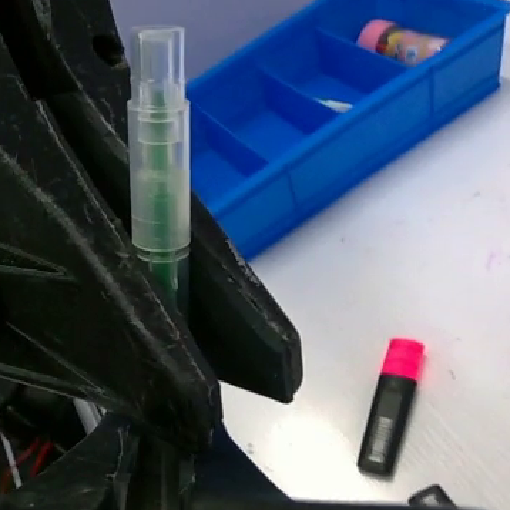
gripper opening for the pink-capped highlighter	3 cm
the pink-capped highlighter depth	40 cm
